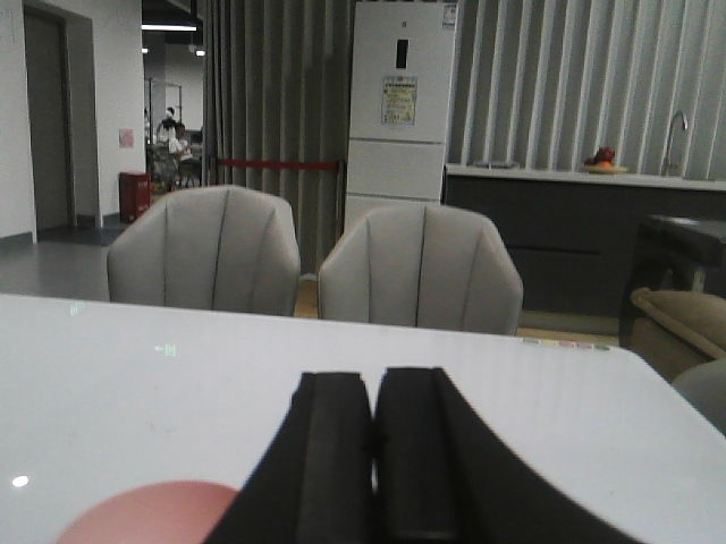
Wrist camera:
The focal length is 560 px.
**Say the depth of the point at (486, 509).**
The picture puts the point at (486, 509) at a depth of 73 millimetres.

**Of the point at (166, 430) and the point at (313, 458), is the latter farther from the camera? (yes/no)**
No.

**I want to know how far the point at (684, 504) is from the camera.**
The estimated depth of the point at (684, 504) from the camera is 509 millimetres.

**quick q: the point at (323, 498) farther from cam than the point at (138, 286)? (yes/no)**
No.

